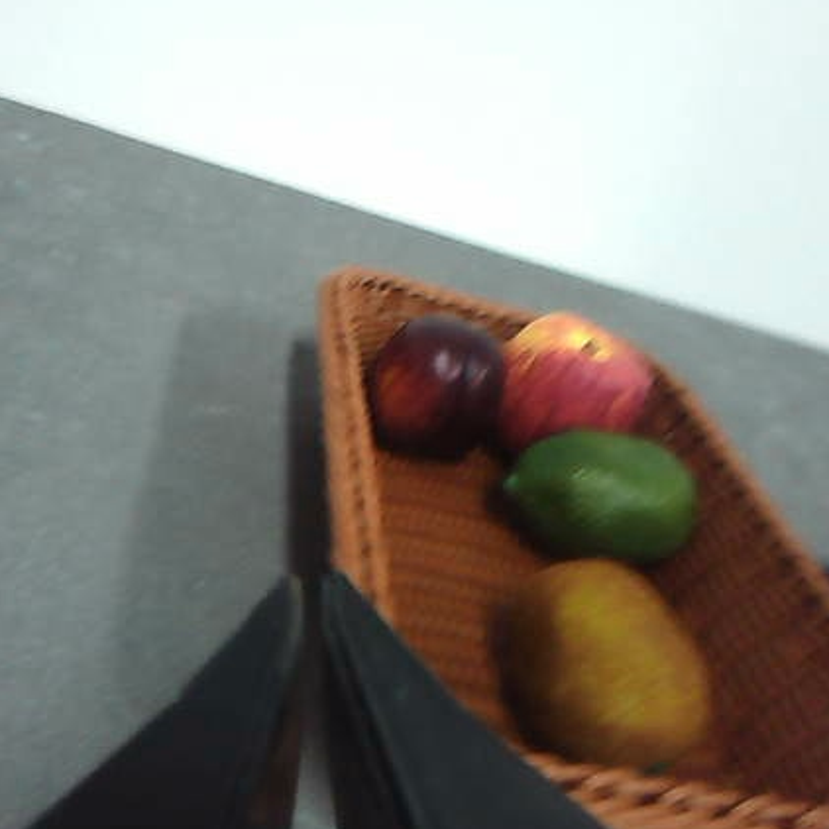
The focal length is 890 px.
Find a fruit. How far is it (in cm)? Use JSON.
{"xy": [606, 674], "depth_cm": 27.3}
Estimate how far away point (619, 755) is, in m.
0.27
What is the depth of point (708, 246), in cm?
77.0
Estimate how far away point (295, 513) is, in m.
0.37
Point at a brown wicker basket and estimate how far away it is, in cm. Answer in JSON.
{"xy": [812, 763], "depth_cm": 29.2}
